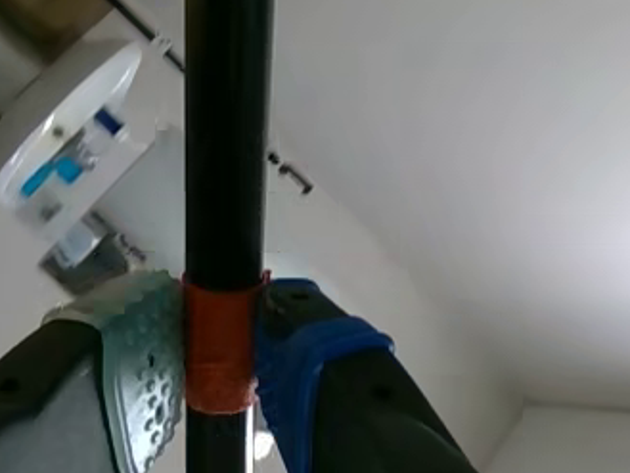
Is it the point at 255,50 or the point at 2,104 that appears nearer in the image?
the point at 255,50

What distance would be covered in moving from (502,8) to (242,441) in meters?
1.520

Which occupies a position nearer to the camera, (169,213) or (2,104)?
(2,104)

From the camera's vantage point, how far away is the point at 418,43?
1737 mm

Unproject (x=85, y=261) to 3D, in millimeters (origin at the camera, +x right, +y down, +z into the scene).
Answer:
(-687, 75, 2218)

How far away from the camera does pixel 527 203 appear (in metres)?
1.939

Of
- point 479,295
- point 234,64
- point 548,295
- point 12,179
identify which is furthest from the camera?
point 479,295

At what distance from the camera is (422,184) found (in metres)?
2.170

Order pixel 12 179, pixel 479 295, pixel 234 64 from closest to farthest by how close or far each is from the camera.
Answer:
pixel 234 64, pixel 12 179, pixel 479 295

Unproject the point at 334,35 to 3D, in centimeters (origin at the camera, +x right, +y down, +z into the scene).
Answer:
(4.6, -49.8, 189.9)

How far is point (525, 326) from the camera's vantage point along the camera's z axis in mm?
2427

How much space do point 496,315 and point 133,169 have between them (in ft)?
4.149

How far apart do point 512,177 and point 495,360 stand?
1066mm

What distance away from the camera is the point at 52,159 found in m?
2.120

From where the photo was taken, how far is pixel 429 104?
1.875 meters

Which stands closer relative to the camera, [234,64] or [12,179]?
[234,64]

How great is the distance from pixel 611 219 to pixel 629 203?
84mm

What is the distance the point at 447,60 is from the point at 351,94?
374mm

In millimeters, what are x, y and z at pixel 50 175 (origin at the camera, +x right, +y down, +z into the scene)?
(-765, -176, 2153)

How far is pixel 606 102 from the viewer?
1.538 meters

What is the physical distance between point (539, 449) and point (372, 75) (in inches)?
58.19

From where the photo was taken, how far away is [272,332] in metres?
0.113

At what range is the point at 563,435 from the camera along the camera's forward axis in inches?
101.04
